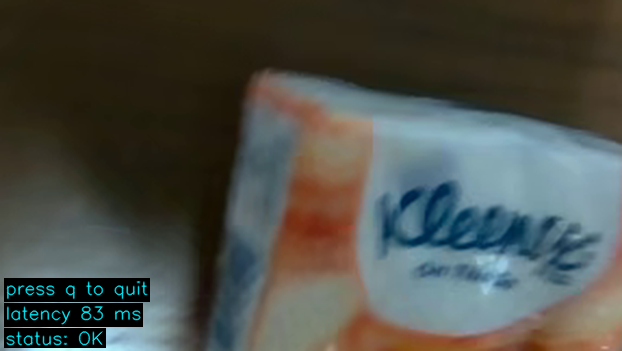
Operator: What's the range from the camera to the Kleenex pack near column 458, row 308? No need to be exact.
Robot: Approx. 0.09 m
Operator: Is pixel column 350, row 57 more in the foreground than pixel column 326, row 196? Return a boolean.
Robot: False
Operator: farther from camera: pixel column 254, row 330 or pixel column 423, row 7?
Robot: Pixel column 423, row 7
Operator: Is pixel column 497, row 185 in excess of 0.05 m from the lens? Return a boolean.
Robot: True
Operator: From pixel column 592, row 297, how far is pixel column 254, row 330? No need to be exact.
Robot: Approx. 0.05 m
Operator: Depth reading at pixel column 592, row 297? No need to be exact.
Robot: Approx. 0.10 m
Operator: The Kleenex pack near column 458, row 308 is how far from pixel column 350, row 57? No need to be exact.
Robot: Approx. 0.04 m
